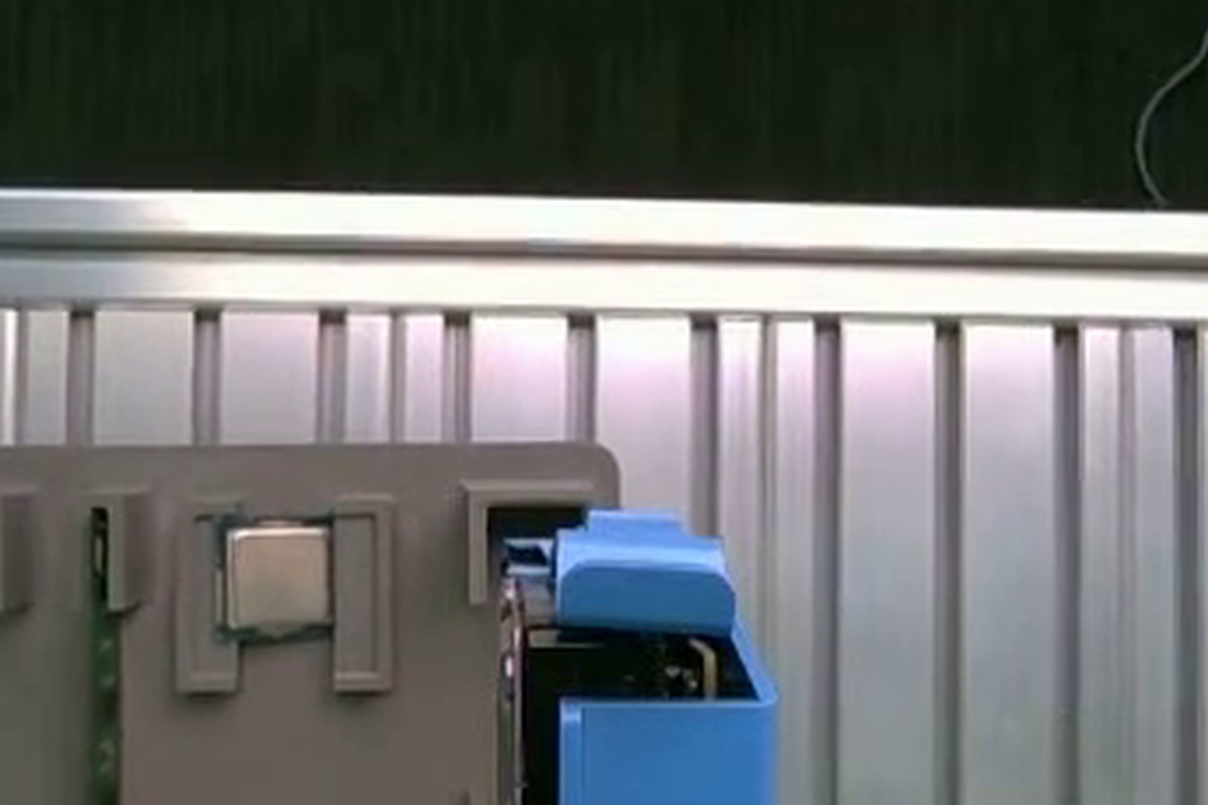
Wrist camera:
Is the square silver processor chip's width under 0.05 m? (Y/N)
Y
